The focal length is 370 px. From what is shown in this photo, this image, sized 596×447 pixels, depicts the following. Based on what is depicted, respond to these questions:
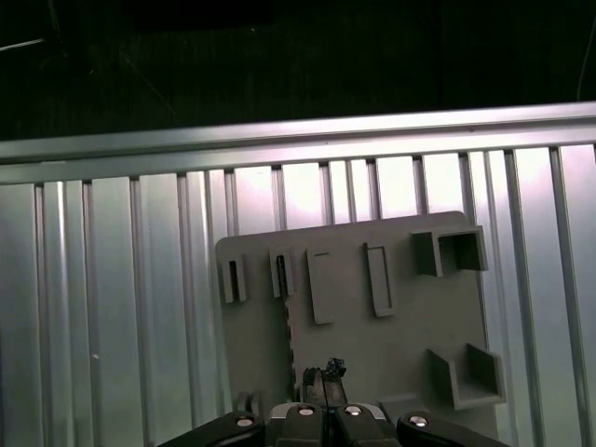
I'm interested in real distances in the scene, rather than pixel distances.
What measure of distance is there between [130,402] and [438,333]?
0.833ft

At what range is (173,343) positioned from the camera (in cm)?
29.6

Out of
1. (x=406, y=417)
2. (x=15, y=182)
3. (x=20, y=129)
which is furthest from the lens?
(x=20, y=129)

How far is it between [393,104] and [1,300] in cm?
110.7

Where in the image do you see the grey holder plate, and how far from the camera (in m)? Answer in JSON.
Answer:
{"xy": [391, 326], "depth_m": 0.296}

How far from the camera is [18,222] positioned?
0.298 meters

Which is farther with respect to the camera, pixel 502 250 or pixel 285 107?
pixel 285 107

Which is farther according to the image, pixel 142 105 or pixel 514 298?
pixel 142 105

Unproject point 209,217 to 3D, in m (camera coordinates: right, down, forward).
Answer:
(-0.073, -0.008, 0.304)

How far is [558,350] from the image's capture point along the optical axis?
11.95 inches

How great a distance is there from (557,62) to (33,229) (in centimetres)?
148.1

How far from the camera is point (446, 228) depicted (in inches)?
10.40

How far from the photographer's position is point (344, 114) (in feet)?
3.764

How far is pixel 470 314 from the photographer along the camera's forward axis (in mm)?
298

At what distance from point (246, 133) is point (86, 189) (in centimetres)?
14.2

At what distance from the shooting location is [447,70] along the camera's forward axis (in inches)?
45.89

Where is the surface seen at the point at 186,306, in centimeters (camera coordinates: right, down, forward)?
(-9.1, 6.4, 29.9)

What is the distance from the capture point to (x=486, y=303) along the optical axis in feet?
0.996
